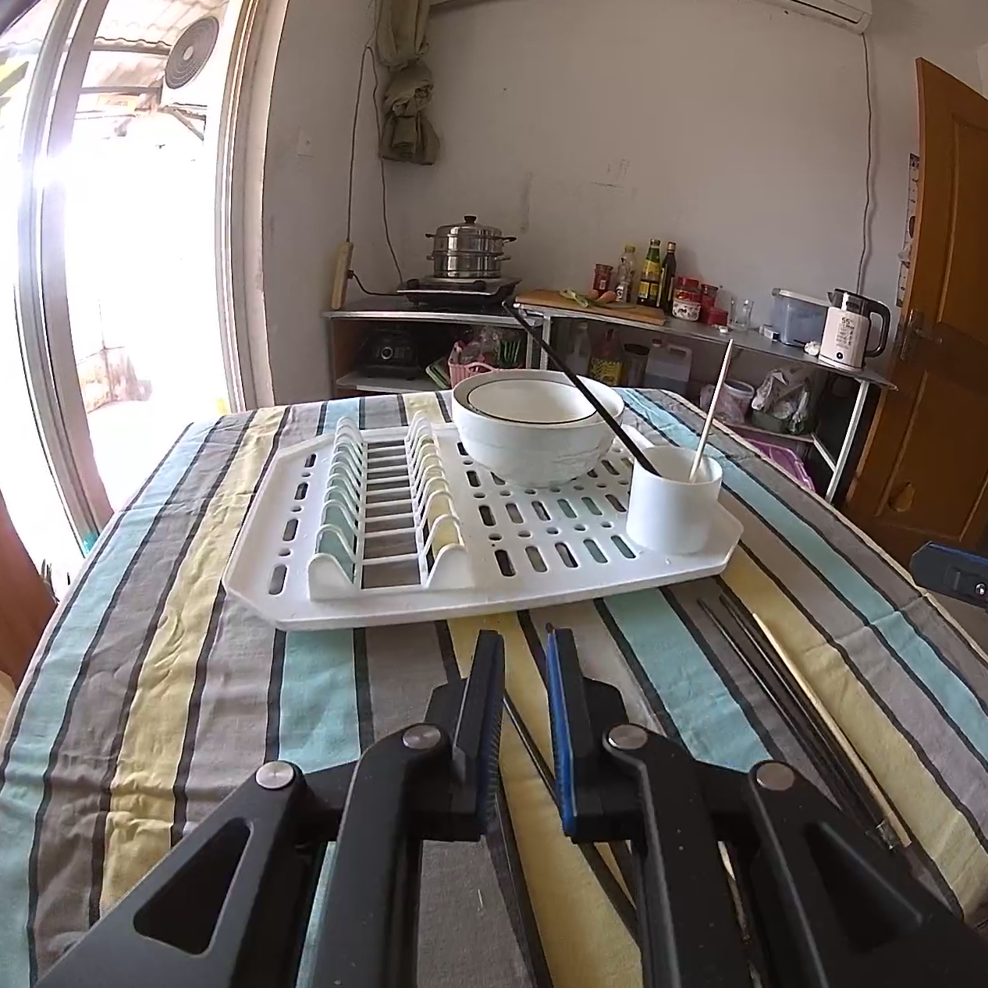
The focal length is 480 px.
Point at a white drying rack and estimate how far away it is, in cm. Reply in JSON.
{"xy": [381, 524], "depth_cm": 36.6}
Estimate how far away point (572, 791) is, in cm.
7.0
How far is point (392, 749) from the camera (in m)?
0.075
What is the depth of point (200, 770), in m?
0.177
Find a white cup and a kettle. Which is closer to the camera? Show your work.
White cup: at (672, 510), depth ≈ 33.2 cm
Kettle: at (845, 334), depth ≈ 110.7 cm
Compare the depths: 33.2 < 110.7
Answer: white cup
